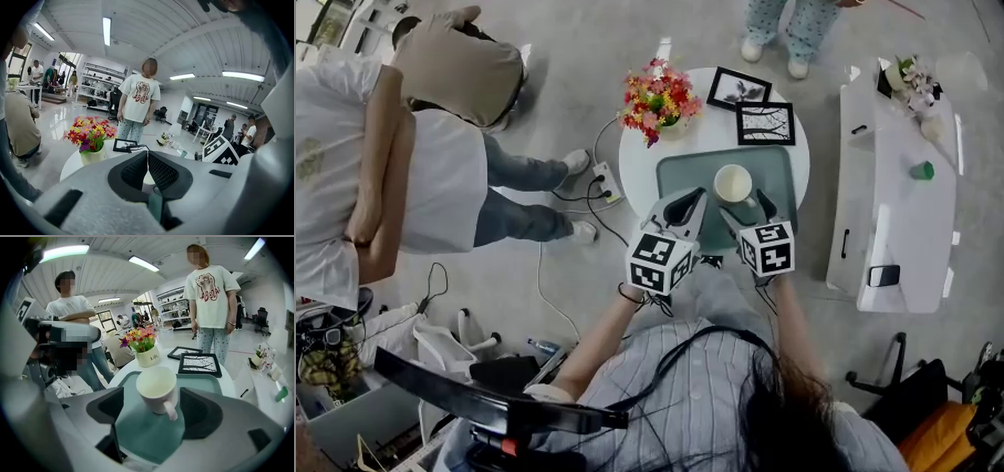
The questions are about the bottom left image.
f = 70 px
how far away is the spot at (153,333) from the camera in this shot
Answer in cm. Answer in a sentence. The spot at (153,333) appears at a camera distance of 25.8cm.
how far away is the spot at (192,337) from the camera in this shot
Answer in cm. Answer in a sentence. The spot at (192,337) appears at a camera distance of 206.3cm.
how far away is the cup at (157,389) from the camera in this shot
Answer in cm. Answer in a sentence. The cup at (157,389) appears at a camera distance of 10.8cm.
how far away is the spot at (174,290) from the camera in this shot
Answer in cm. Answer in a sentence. The spot at (174,290) appears at a camera distance of 223.3cm.
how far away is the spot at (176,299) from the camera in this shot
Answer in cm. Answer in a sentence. The spot at (176,299) appears at a camera distance of 241.2cm.
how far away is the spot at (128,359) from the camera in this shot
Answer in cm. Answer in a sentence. The spot at (128,359) appears at a camera distance of 126.6cm.
